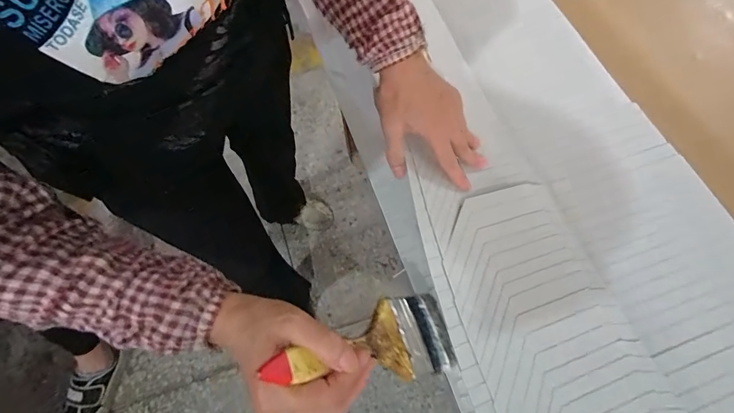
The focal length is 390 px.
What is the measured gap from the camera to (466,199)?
0.420m

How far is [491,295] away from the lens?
375 mm

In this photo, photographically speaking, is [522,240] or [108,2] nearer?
[108,2]

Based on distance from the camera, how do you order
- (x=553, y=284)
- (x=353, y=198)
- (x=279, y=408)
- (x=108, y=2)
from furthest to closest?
(x=353, y=198) > (x=553, y=284) > (x=279, y=408) > (x=108, y=2)

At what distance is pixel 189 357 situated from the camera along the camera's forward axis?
1.095 metres

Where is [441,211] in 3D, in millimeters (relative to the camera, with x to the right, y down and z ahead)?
(77, 6, 400)

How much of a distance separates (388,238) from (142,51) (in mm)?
1056

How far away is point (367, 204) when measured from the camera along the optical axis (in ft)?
4.222

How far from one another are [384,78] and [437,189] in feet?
0.417

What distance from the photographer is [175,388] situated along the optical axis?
3.513ft

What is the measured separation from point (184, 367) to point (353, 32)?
3.533 ft

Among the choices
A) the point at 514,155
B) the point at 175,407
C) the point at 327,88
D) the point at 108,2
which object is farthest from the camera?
the point at 327,88

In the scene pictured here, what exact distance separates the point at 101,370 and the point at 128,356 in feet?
0.298

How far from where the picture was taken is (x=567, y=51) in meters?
0.569

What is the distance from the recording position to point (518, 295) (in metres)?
0.381

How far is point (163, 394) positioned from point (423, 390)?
2.342 ft

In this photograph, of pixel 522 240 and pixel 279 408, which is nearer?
pixel 279 408

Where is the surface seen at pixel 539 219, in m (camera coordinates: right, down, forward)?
(0.192, 0.014, 0.428)

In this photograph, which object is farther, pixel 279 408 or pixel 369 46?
pixel 369 46

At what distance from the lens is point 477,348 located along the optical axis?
353mm

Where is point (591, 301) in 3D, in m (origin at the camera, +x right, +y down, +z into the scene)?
(0.228, 0.096, 0.391)

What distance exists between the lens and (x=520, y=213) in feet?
1.413

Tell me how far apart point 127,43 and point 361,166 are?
1165mm
